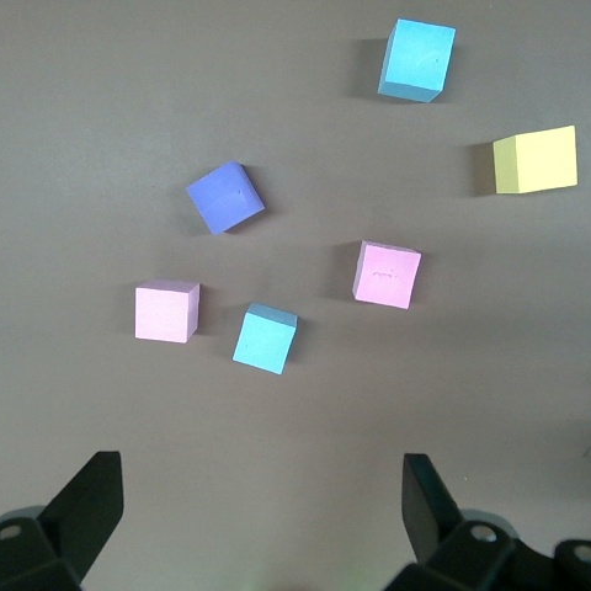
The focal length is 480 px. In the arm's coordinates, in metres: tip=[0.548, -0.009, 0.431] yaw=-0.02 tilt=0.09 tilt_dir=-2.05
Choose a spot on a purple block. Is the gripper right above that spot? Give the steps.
Purple block: at (227, 200)
Going straight down, the gripper lands at: (297, 291)
Error right in the image ≈ -0.072 m
Error up in the image ≈ 0.112 m
Image right, in the arm's axes = (cos(yaw), sin(yaw)) = (cos(-0.02), sin(-0.02)) = (1.000, -0.020)
Image up, in the arm's axes = (-sin(yaw), cos(yaw)) = (0.020, 1.000)
Move = error right × image right + error up × image up = -0.072 × (1.000, -0.020) + 0.112 × (0.020, 1.000) = (-0.070, 0.113) m
Goal = tip + move = (0.548, -0.009) + (-0.070, 0.113) = (0.478, 0.104) m
Length of the move = √((-0.070)² + 0.113²) = 0.133 m
Lined up (within 0.02 m)? 0.133 ≥ 0.02, so no
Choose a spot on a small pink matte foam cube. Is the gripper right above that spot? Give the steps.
Small pink matte foam cube: at (384, 277)
Going straight down, the gripper lands at: (297, 291)
Error right in the image ≈ 0.099 m
Error up in the image ≈ 0.023 m
Image right, in the arm's axes = (cos(yaw), sin(yaw)) = (cos(-0.02), sin(-0.02)) = (1.000, -0.020)
Image up, in the arm's axes = (-sin(yaw), cos(yaw)) = (0.020, 1.000)
Move = error right × image right + error up × image up = 0.099 × (1.000, -0.020) + 0.023 × (0.020, 1.000) = (0.099, 0.021) m
Goal = tip + move = (0.548, -0.009) + (0.099, 0.021) = (0.647, 0.012) m
Length of the move = √(0.099² + 0.021²) = 0.101 m
Lined up (within 0.02 m)? 0.101 ≥ 0.02, so no
